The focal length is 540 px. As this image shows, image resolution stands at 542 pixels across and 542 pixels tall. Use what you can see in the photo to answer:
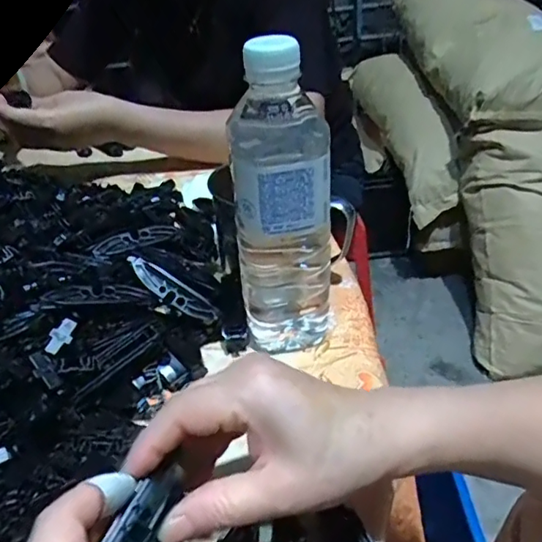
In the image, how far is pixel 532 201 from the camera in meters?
1.316

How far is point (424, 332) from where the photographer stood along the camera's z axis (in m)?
1.552

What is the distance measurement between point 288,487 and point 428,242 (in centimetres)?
151.4

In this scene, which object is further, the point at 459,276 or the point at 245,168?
the point at 459,276

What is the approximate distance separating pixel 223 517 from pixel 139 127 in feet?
1.612

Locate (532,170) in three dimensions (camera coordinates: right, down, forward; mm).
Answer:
(637, -245, 1318)

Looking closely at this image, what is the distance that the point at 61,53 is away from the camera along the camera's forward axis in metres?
0.899

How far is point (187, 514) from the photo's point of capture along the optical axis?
0.227 meters

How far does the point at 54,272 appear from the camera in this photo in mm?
387

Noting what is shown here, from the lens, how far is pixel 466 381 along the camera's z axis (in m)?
1.446

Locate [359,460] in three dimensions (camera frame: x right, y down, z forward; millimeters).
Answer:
(37, 79, 226)

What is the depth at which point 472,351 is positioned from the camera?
1449mm

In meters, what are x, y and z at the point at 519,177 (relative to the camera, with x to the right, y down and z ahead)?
(0.611, -0.229, 1.332)

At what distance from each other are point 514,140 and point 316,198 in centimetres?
117.4

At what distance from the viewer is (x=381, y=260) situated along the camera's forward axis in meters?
1.859

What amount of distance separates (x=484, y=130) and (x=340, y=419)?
128.3 cm

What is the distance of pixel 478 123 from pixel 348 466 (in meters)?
1.330

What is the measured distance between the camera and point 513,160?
132.8 centimetres

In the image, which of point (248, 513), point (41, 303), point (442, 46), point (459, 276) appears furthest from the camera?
point (459, 276)

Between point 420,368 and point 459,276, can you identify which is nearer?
point 420,368

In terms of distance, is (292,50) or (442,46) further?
(442,46)

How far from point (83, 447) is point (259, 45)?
255 millimetres

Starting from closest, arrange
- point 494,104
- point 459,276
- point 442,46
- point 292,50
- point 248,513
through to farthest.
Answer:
point 248,513, point 292,50, point 494,104, point 442,46, point 459,276
